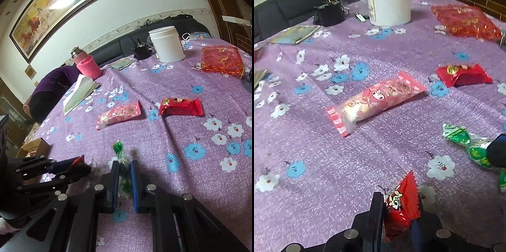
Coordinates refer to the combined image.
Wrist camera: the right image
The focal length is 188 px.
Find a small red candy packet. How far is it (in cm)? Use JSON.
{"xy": [402, 209], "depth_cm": 10.1}
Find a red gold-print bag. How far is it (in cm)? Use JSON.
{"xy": [465, 22], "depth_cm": 28.7}
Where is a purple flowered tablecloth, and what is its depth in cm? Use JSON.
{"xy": [336, 169], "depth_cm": 15.6}
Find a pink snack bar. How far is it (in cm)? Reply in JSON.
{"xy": [377, 100], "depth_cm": 17.2}
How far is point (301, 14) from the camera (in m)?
0.881
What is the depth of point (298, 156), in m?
0.163
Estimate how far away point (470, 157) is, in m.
0.141
